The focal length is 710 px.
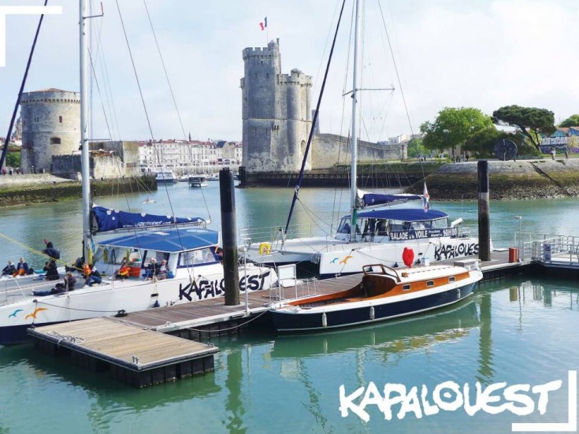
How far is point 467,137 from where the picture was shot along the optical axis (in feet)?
252

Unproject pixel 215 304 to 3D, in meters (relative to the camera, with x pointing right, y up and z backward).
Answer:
(-1.69, -2.00, -16.31)

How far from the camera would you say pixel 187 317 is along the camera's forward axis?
1497 cm

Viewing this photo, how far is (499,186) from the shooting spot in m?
56.4

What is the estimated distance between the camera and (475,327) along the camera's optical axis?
54.2 ft

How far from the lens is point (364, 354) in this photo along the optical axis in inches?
566

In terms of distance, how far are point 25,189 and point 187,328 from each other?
2075 inches

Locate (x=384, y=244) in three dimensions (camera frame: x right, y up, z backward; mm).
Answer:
(2862, -835, -21589)

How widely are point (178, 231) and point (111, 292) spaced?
2851 millimetres

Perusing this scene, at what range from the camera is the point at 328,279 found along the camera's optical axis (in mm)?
19114

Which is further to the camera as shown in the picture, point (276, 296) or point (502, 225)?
point (502, 225)

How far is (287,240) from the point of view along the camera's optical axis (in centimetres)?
2309

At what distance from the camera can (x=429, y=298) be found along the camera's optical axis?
17.1m

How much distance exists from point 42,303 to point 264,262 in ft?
24.9

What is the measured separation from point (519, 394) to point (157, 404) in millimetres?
6009

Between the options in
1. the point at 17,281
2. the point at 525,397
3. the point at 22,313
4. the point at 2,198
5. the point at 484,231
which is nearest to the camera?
the point at 525,397

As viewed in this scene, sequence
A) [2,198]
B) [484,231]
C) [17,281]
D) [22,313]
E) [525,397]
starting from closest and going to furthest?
[525,397] < [22,313] < [17,281] < [484,231] < [2,198]

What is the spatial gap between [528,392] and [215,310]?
6797 millimetres

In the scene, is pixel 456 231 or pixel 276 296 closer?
pixel 276 296

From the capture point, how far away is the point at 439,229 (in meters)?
22.9

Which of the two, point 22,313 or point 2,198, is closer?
point 22,313

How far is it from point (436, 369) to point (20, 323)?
8.29 metres

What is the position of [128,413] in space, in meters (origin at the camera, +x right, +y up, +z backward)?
(-2.59, -3.15, -11.42)
